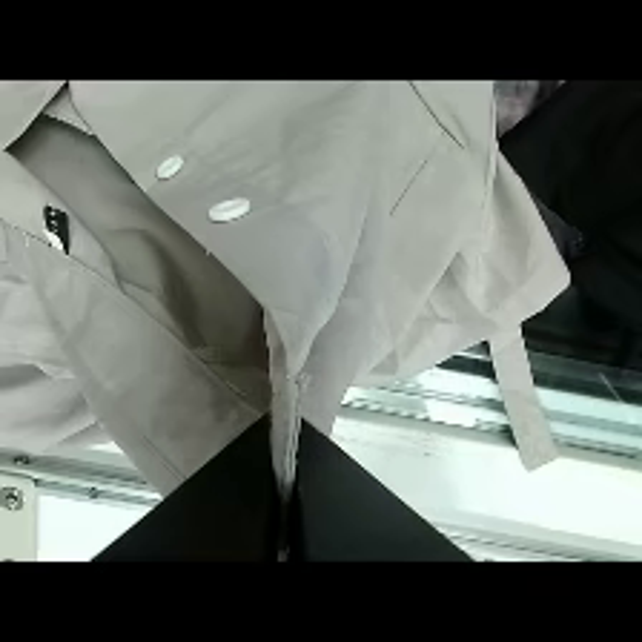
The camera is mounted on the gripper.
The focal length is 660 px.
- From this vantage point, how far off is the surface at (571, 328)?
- 41.7 cm
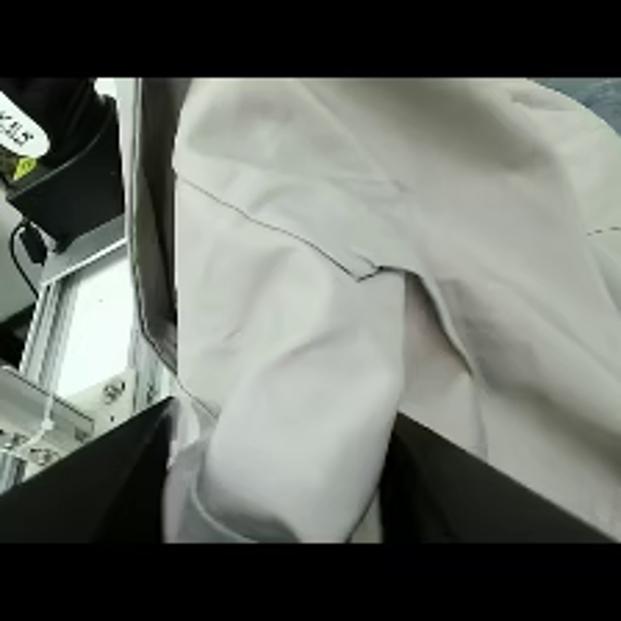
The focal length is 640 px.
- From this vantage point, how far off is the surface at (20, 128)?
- 56.4 cm
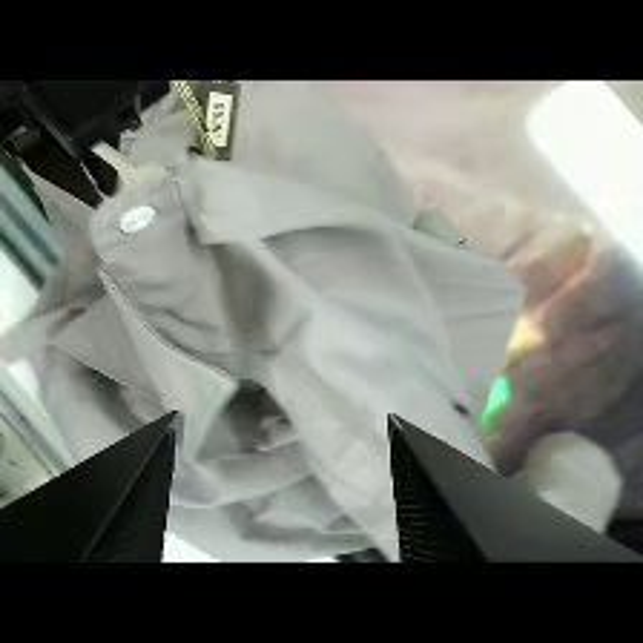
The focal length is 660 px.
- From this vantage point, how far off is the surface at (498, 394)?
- 49.0 cm
